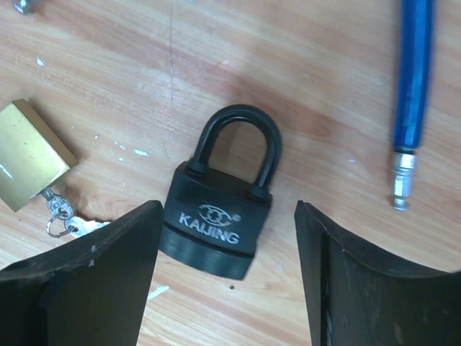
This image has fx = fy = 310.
Which of the black padlock or the shackle leaves more empty space between itself and the bottom of the image?
A: the black padlock
B: the shackle
Answer: B
If the robot collected items in top-down order as shown in the photo, which of the shackle or the black padlock would be collected earlier?
A: the black padlock
B: the shackle
Answer: B
